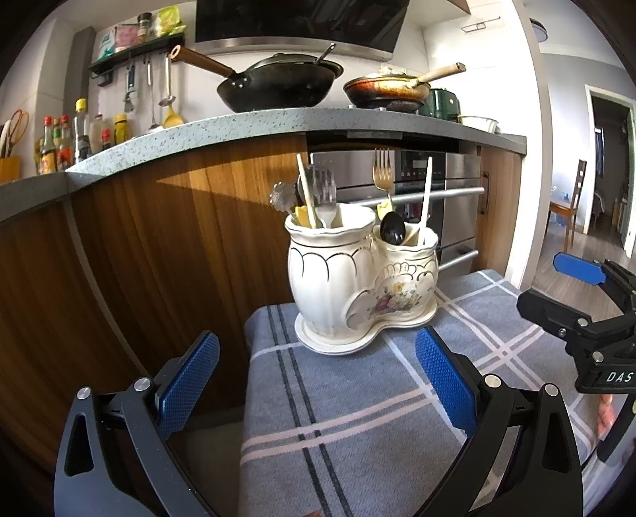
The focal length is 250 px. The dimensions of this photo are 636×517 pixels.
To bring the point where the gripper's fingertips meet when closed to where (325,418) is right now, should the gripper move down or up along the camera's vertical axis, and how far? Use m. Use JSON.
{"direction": "down", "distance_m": 0.111}

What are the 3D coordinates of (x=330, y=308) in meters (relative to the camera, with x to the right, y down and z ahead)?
(0.011, 0.041, 0.223)

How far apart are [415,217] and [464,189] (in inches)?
7.26

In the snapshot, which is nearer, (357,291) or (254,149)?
(357,291)

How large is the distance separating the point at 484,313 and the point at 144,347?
65.2 cm

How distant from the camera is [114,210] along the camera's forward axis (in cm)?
31.1

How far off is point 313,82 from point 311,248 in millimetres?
564

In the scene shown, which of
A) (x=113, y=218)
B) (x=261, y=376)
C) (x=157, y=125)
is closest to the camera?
(x=261, y=376)

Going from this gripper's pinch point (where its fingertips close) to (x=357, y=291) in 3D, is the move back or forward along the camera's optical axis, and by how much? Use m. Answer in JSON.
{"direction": "forward", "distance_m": 0.087}

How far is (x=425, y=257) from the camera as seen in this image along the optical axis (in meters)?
0.240

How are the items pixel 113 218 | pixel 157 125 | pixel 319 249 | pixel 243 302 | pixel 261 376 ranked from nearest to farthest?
pixel 319 249 → pixel 261 376 → pixel 113 218 → pixel 243 302 → pixel 157 125

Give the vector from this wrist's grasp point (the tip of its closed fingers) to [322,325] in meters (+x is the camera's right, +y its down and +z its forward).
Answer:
(0.005, 0.028, 0.111)

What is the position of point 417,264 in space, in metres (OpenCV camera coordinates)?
(0.104, 0.002, 0.240)

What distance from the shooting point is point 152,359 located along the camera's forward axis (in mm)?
436

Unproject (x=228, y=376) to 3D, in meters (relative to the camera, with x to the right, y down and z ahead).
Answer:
(-0.226, 0.288, 0.542)

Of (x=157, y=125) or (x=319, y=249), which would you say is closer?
(x=319, y=249)

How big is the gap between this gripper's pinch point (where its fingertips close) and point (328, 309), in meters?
0.094

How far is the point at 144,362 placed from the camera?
0.431 m

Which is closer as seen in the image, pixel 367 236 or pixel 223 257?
pixel 367 236

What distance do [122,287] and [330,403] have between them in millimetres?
428

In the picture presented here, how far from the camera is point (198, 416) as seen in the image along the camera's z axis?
0.563 meters

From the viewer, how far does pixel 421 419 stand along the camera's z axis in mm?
180

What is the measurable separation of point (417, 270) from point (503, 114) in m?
1.169

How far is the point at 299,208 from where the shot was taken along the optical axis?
0.801 feet

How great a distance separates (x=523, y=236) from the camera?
34.23 inches

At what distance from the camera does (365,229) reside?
0.205 meters

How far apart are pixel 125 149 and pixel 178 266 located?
9.19 inches
